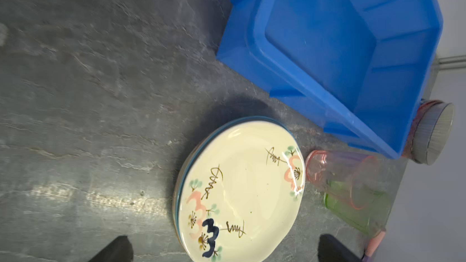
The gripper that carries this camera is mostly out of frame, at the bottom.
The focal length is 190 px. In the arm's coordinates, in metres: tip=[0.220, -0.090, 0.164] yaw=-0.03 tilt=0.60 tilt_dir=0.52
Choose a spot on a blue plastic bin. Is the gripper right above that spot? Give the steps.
Blue plastic bin: at (333, 41)
Where the gripper would land: (153, 165)
Error right in the picture ≈ 0.317 m
Error up in the picture ≈ 0.172 m
Picture right, in the arm's axes = (cos(yaw), sin(yaw)) = (cos(-0.03), sin(-0.03)) = (1.000, -0.030)
Picture up, in the arm's axes = (-sin(yaw), cos(yaw)) = (0.030, 1.000)
Move = error right · picture right + error up · picture up = 0.317 · (1.000, -0.030) + 0.172 · (0.030, 1.000) = (0.322, 0.162) m
New position = tip + move = (0.220, -0.090) + (0.322, 0.162) = (0.542, 0.072) m
Distance to move = √(0.322² + 0.162²) = 0.360 m
Lined up (within 0.02 m)? 0.360 ≥ 0.02, so no
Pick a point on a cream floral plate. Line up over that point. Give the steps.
Cream floral plate: at (238, 193)
Where the gripper would land: (153, 165)
Error right in the picture ≈ 0.105 m
Error up in the picture ≈ -0.046 m
Picture right, in the arm's axes = (cos(yaw), sin(yaw)) = (cos(-0.03), sin(-0.03)) = (1.000, -0.030)
Picture up, in the arm's axes = (-sin(yaw), cos(yaw)) = (0.030, 1.000)
Move = error right · picture right + error up · picture up = 0.105 · (1.000, -0.030) + (-0.046) · (0.030, 1.000) = (0.104, -0.049) m
New position = tip + move = (0.220, -0.090) + (0.104, -0.049) = (0.324, -0.139) m
Distance to move = √(0.104² + (-0.049)²) = 0.115 m
Lined up to begin with (within 0.02 m)? 0.115 ≥ 0.02, so no
